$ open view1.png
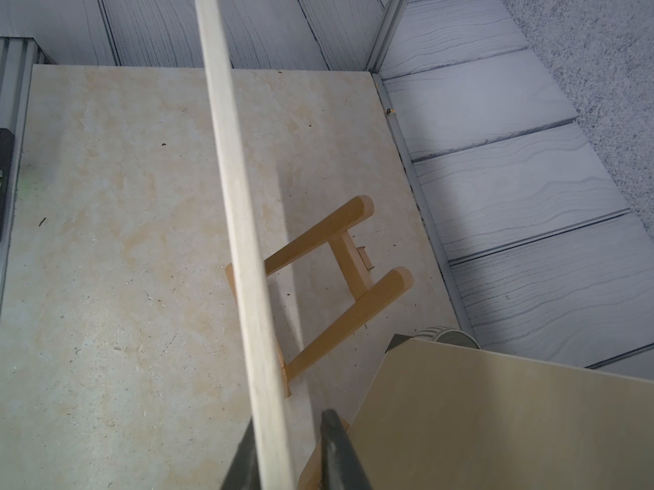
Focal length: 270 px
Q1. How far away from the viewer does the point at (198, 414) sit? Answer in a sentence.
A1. The point at (198, 414) is at a depth of 34.9 cm.

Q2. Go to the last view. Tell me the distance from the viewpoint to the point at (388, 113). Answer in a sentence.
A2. In camera coordinates, the point at (388, 113) has a depth of 67.6 cm.

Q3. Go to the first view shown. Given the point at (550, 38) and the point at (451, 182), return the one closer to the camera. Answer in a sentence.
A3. When the point at (550, 38) and the point at (451, 182) are compared by distance to the camera, the closer is the point at (550, 38).

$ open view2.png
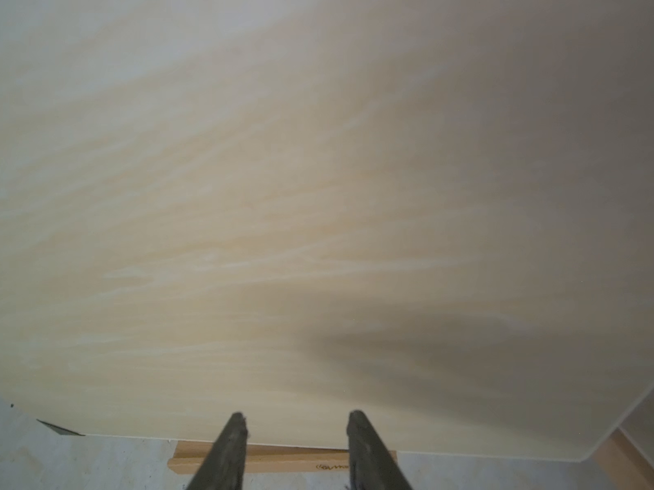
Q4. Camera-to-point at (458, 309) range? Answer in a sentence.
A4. Along the camera's viewing axis, the point at (458, 309) is 10.4 cm out.

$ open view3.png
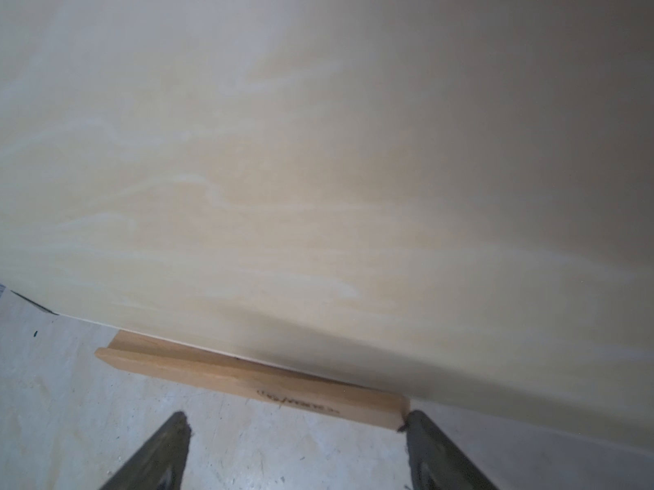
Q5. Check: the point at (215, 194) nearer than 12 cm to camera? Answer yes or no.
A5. yes

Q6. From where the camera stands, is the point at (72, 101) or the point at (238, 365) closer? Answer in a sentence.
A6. Comparing how far the point at (72, 101) and the point at (238, 365) are from the camera, the nearer is the point at (72, 101).

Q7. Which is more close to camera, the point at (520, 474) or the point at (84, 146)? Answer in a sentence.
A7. Of the point at (84, 146) and the point at (520, 474), the one nearer the lens is the point at (84, 146).

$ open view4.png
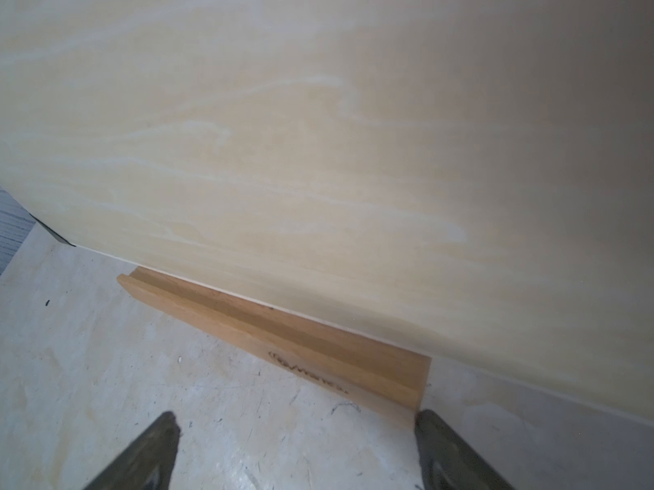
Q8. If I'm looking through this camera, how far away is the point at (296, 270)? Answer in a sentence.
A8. Looking through the camera, the point at (296, 270) is about 10.8 cm away.

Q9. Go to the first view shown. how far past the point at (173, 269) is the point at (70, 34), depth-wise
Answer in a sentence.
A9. The camera's distance to the point at (70, 34) is greater than its distance to the point at (173, 269) by 8.8 cm.

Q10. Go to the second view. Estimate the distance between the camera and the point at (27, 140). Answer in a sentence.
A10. In camera coordinates, the point at (27, 140) has a depth of 7.4 cm.

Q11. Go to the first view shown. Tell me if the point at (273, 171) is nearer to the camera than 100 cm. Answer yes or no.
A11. yes

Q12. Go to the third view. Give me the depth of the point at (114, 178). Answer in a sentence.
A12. The image puts the point at (114, 178) at a depth of 5.8 cm.

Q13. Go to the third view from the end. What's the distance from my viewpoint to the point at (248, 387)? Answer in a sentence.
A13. Looking through the camera, the point at (248, 387) is about 15.2 cm away.

